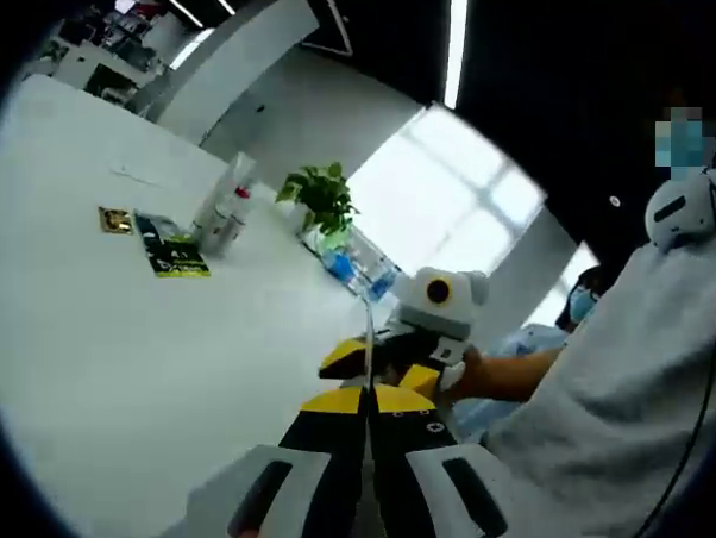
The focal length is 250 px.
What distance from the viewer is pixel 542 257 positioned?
85.07 inches

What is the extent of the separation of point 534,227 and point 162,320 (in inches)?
115.09

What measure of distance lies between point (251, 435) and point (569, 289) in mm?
3090

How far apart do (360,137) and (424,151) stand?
71.5cm

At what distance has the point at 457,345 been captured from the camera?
0.706 feet

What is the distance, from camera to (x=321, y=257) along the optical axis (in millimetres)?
1056

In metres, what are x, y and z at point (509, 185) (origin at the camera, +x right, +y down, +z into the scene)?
(1.627, -0.909, 2.255)

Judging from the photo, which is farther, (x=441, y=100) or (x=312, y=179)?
(x=441, y=100)

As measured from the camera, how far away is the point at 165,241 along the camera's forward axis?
0.32m

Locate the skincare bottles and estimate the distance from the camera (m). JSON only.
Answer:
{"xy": [225, 212], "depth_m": 0.389}

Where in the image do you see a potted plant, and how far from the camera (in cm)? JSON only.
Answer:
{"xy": [321, 200], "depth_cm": 112.5}

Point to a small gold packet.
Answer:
(113,219)

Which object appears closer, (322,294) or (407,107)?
(322,294)

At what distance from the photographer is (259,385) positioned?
0.28 m

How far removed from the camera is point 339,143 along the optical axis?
101.87 inches

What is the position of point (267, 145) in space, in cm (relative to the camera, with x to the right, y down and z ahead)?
(-113.6, -152.8, 272.7)

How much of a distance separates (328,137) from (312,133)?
223 mm

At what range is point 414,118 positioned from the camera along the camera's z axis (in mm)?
2453

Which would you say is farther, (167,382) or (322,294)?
(322,294)

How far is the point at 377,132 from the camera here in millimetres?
2522

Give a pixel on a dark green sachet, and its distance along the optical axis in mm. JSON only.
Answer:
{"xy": [169, 244], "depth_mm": 323}
